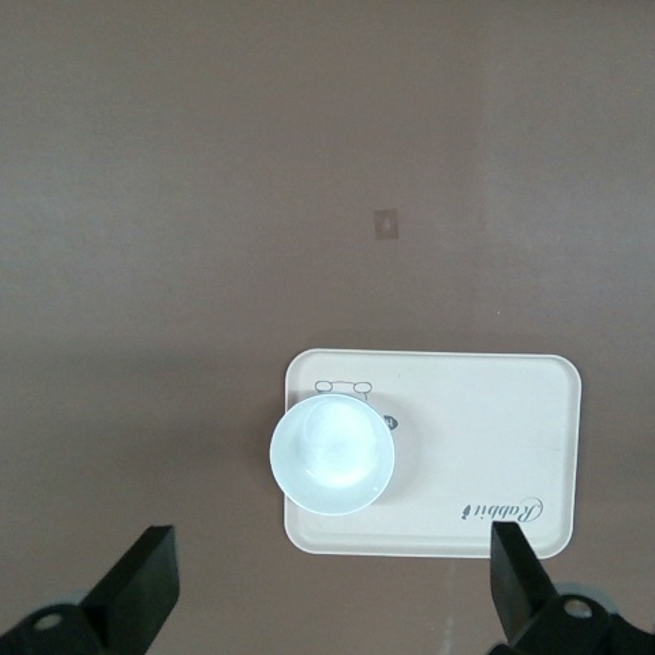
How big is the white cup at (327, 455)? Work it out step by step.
True span ≈ 11.8 cm
Endpoints: (270, 455), (393, 455)
Span in pixels = 393 - 270 = 123 px
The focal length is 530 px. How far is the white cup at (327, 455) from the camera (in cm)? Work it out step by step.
Distance from the camera = focal length × true span / span in pixels = 530 × 11.8 / 123 = 50.8 cm
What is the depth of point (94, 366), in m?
0.557
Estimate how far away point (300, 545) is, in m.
0.569
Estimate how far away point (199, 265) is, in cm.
54.7
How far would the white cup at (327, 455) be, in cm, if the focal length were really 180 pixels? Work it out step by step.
Distance from the camera = focal length × true span / span in pixels = 180 × 11.8 / 123 = 17.3 cm
